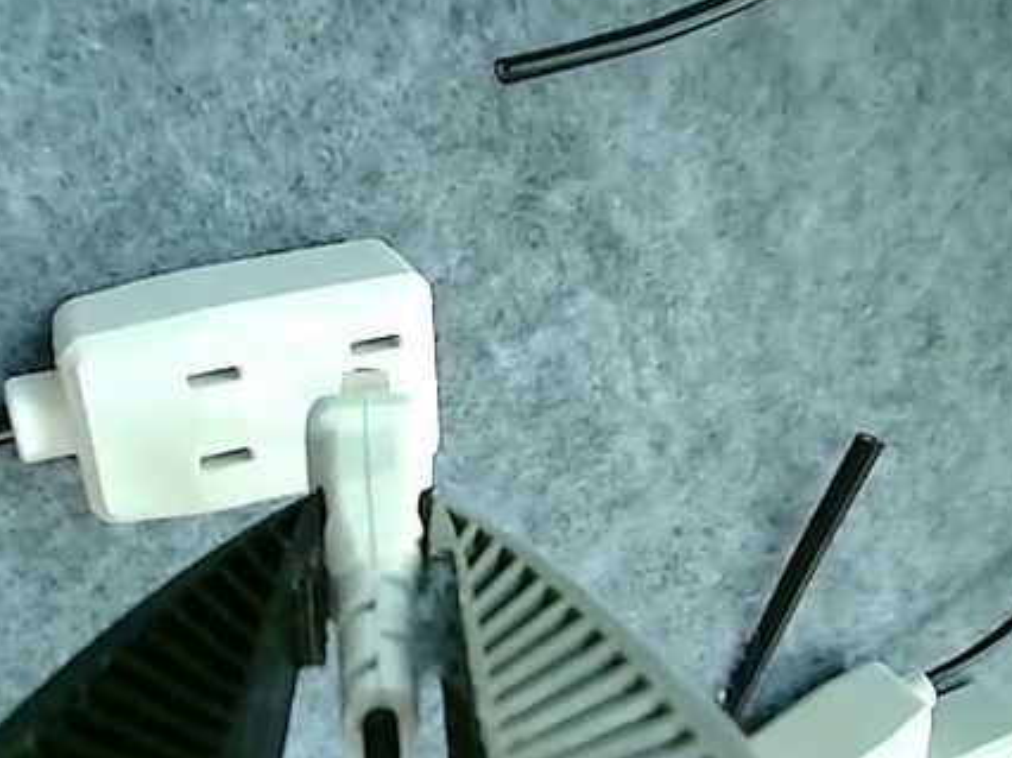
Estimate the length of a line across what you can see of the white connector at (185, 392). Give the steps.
Real size ≈ 5.8 cm
Opposite edges: (12, 423), (433, 350)
Size in pixels = √((433 - 12)² + (423 - 350)²) = 427 px
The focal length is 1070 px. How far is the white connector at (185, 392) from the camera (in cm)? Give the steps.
Depth = focal length · real size / size in pixels = 1070 · 5.8 / 427 = 14.5 cm
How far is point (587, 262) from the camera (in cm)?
18.1
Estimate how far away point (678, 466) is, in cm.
20.9
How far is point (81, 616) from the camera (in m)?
0.166
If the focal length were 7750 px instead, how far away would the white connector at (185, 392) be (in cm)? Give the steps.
Depth = focal length · real size / size in pixels = 7750 · 5.8 / 427 = 105.3 cm
